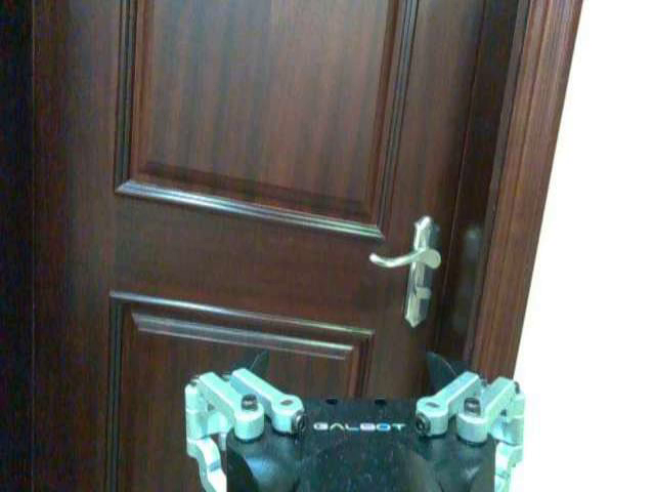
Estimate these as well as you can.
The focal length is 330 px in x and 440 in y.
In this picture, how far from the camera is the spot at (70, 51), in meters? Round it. 0.51 meters or so.
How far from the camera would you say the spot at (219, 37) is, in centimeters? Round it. Depth: 54 centimeters.
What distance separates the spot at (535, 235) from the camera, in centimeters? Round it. About 49 centimeters from the camera.
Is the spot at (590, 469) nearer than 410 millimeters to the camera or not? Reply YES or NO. NO
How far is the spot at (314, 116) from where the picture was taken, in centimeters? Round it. It's about 56 centimeters away.
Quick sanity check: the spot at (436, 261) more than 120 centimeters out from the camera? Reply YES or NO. NO
